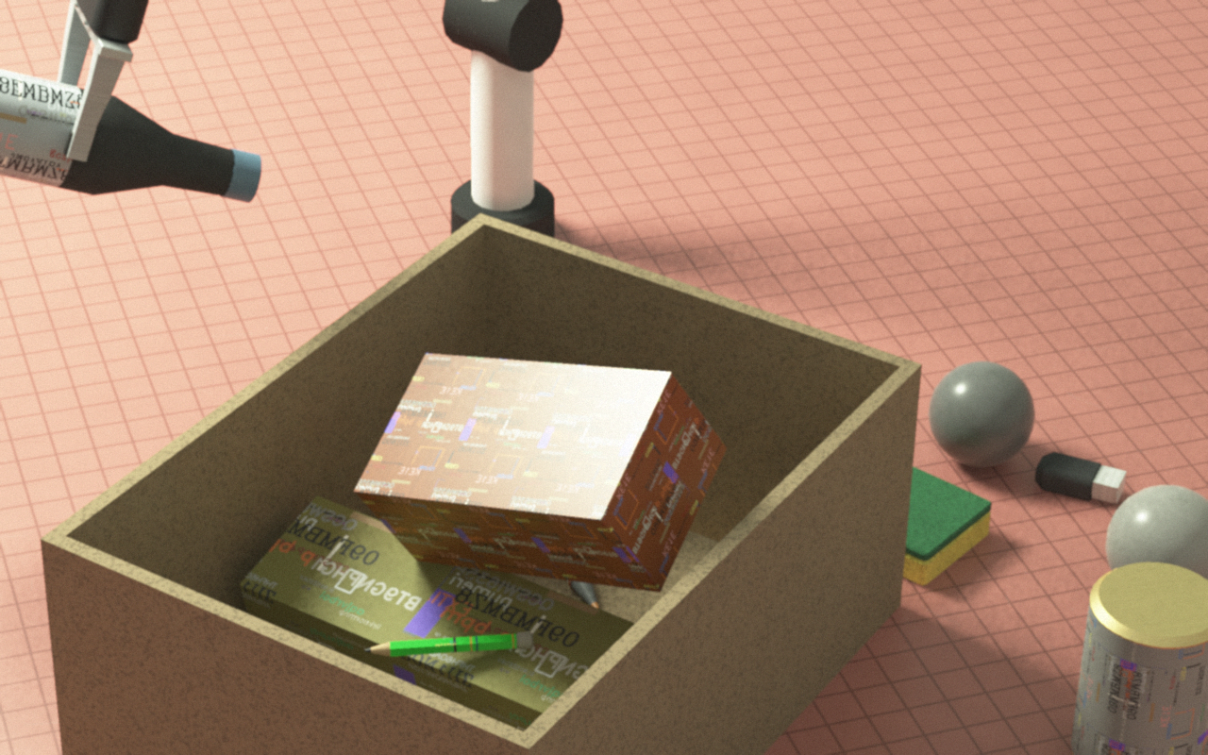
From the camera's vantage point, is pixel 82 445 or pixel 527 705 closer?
pixel 527 705

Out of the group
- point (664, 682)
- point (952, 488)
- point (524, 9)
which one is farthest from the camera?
point (524, 9)

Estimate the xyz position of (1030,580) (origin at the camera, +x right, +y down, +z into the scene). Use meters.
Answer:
(0.255, 0.122, 1.843)

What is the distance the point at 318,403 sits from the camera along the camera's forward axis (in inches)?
68.88

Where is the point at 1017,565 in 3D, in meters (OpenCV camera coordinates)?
(0.250, 0.114, 1.856)

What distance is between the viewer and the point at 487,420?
1.638m

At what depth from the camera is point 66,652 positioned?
1.607 meters

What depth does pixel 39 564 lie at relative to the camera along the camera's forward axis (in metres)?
1.838

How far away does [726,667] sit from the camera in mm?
1619

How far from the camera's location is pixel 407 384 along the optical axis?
72.03 inches

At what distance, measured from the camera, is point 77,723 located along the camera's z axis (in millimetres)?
1631

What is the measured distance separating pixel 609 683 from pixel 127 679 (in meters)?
0.265

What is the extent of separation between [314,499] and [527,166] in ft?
1.481

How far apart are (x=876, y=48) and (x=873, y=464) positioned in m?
0.779

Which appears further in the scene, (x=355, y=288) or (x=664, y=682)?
(x=355, y=288)

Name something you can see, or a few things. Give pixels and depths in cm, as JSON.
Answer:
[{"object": "bottle", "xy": [114, 147], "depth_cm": 177.8}]

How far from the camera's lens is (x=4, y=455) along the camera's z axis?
193.3 centimetres

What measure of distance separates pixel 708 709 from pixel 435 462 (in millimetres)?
195
